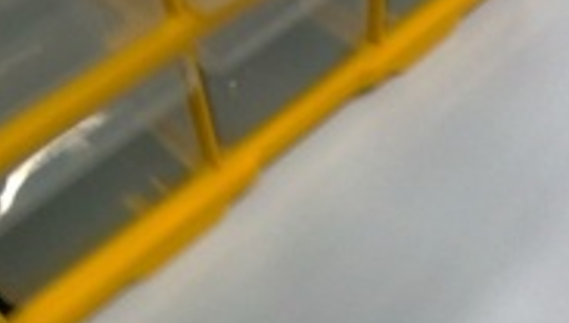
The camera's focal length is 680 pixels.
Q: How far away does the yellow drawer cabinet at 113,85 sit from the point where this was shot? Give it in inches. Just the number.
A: 10.0
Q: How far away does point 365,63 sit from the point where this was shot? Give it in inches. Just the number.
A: 14.9
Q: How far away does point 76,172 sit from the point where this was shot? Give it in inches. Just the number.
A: 10.1
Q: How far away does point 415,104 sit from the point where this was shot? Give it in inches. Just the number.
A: 15.3
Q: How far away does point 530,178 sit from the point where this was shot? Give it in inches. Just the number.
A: 13.9
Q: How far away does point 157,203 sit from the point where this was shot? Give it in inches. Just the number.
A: 12.8
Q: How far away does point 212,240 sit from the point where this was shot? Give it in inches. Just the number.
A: 13.4
